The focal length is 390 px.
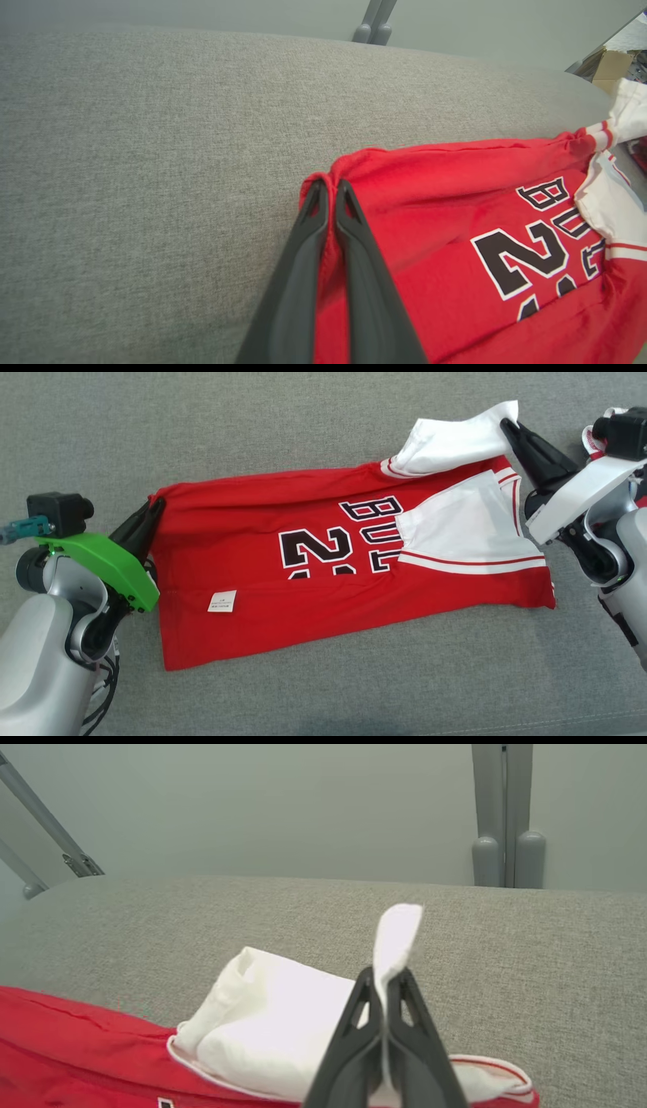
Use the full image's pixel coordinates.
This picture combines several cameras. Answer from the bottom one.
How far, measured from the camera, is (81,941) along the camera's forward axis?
386mm

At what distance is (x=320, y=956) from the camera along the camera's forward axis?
0.27 m

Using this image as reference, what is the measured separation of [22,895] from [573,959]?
1.00m

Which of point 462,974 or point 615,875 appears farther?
point 615,875

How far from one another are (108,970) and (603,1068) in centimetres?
34.9

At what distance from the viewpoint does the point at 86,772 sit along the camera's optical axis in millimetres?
722

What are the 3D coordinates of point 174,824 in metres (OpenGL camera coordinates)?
(-0.256, 0.176, -0.732)

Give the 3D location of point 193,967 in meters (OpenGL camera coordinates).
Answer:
(-0.094, -0.031, -0.303)

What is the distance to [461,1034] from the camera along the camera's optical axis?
0.20m

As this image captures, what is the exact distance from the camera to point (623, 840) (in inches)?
16.68

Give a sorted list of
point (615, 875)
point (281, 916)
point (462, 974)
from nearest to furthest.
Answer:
point (462, 974) → point (281, 916) → point (615, 875)

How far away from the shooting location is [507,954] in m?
0.23

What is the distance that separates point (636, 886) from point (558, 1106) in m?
0.44

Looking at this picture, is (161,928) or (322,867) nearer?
(161,928)

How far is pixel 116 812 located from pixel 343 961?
68.2 centimetres

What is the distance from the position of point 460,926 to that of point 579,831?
304 millimetres

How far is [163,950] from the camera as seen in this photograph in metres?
0.33

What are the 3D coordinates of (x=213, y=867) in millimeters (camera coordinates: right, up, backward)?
(-204, 111, -784)

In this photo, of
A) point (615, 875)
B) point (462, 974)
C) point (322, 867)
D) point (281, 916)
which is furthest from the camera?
point (322, 867)

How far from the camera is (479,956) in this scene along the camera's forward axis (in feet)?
0.76

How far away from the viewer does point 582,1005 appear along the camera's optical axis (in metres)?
0.19

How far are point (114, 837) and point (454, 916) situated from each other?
30.62 inches

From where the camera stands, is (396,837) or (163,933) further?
(396,837)
